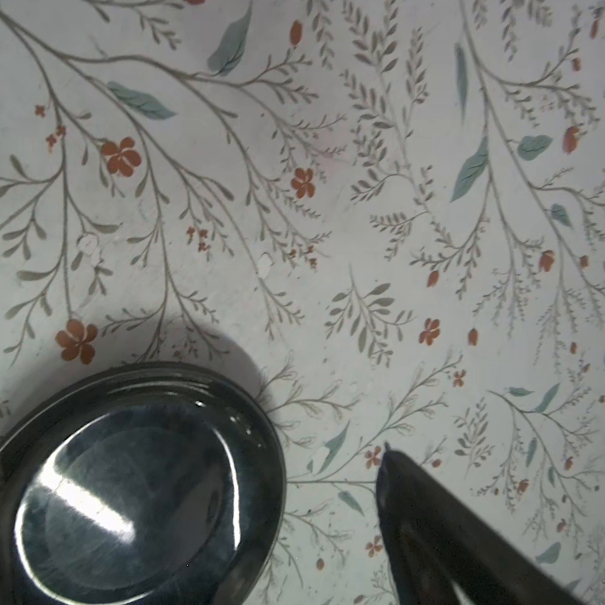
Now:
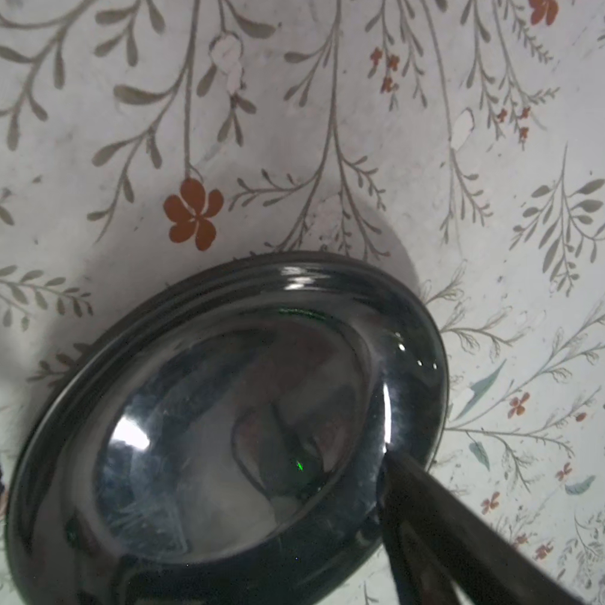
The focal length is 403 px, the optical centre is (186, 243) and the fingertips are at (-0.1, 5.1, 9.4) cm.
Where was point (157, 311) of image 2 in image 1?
[52, 410]
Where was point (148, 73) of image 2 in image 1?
[38, 262]
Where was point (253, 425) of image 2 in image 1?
[140, 489]
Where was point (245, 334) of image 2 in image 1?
[121, 420]
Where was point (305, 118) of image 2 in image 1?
[148, 274]
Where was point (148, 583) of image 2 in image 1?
out of view
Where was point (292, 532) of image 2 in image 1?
[187, 578]
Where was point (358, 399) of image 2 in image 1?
[219, 462]
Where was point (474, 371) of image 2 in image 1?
[324, 432]
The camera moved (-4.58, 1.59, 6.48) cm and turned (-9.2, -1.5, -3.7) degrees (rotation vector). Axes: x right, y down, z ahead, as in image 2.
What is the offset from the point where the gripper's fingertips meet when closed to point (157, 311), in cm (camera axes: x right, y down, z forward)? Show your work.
Match in image 1: (52, 410)
Lens distortion: small
Without the rotation = (52, 410) rotated by (9.2, 1.5, 3.7) degrees = (62, 329)
Shift in x = 62 - 157 = -95 px
Pixels from centre = 62 - 186 = -124 px
Depth = (focal length * move right - pixels from centre * move ahead) / shift = (403 * (-4.58) - (-124) * 6.48) / (-95) = (-1845.74 - (-803.52)) / (-95) = -1042.22 / (-95) = 11.0 cm
Right of the camera ≈ -0.8 cm
Down from the camera ≈ 1.7 cm
From the fingertips = (right, down, depth) - fingertips = (-0.8, 1.7, 11.0) - (-0.1, 5.1, 9.4) = (-0.7, -3.4, 1.6) cm
Between the fingers? no
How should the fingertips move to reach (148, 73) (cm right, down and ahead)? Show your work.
Match in image 1: (38, 262)
Lens distortion: small, but non-square pixels can throw off triangulation
Estimated depth ≈ 9.8 cm
Right of the camera ≈ -0.9 cm
Down from the camera ≈ -3.9 cm
From the fingertips = (right, down, depth) - fingertips = (-0.9, -3.9, 9.8) - (-0.1, 5.1, 9.4) = (-0.8, -9.0, 0.4) cm
Between the fingers? no
